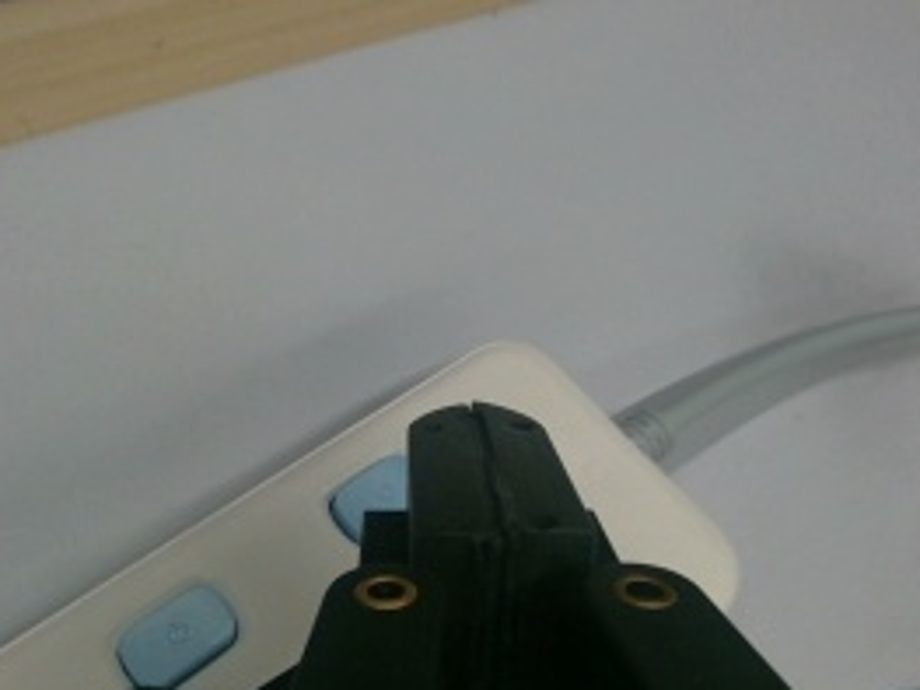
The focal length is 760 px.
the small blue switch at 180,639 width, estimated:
0.5 in
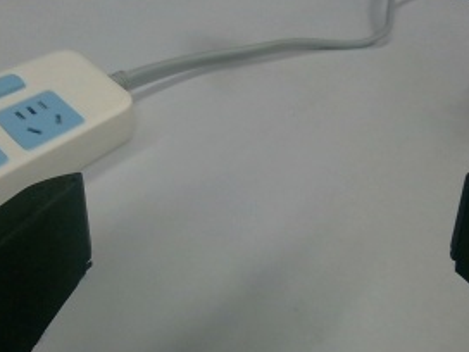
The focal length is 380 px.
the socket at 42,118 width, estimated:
1.3 in
